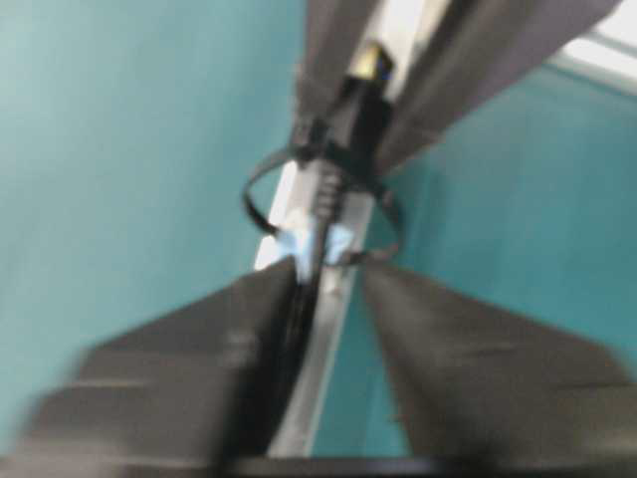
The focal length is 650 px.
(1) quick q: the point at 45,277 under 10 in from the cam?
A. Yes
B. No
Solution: A.
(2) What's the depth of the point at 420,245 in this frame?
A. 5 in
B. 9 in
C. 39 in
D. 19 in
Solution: B.
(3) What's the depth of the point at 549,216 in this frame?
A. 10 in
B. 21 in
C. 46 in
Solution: A.
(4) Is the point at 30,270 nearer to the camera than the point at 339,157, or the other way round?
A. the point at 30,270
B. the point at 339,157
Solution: B.
